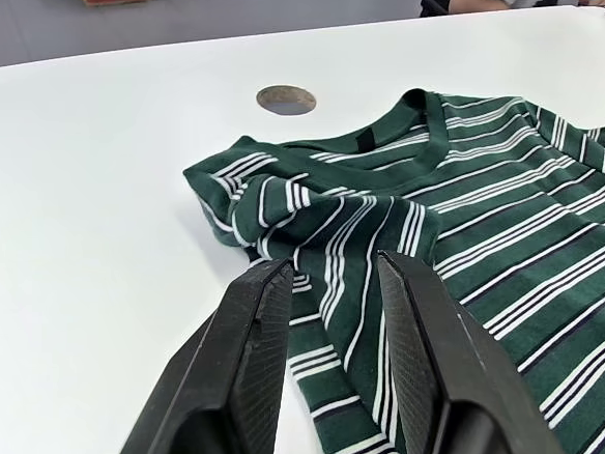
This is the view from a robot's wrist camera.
Prompt: Is pixel column 150, row 365 less than 91 mm out from the lens? Return a boolean.
Response: false

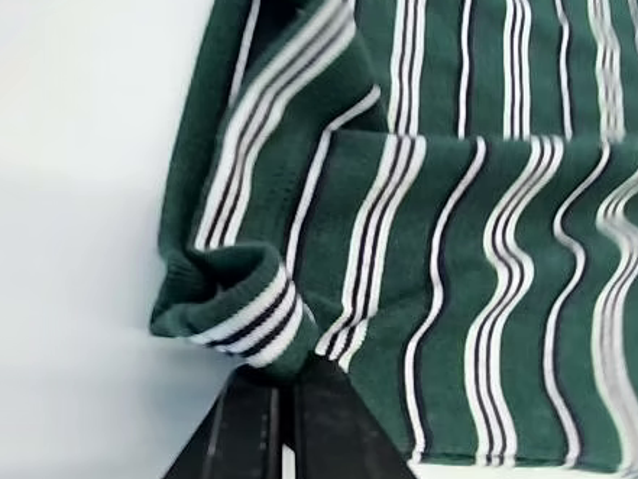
Prompt: Is pixel column 618, row 61 less than 100 mm out from the lens? Return a boolean.
Response: false

